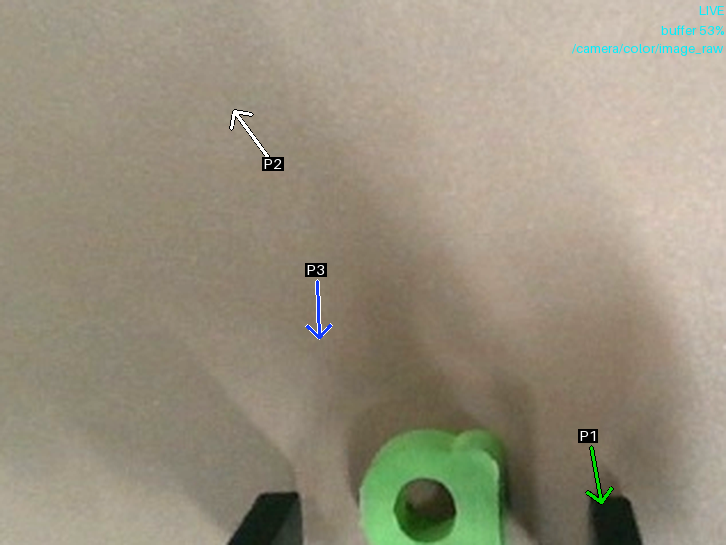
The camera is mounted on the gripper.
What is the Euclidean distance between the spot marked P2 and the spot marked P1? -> ~90 mm.
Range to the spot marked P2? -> ~148 mm.
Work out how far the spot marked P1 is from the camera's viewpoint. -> ~150 mm.
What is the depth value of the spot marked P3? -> ~154 mm.
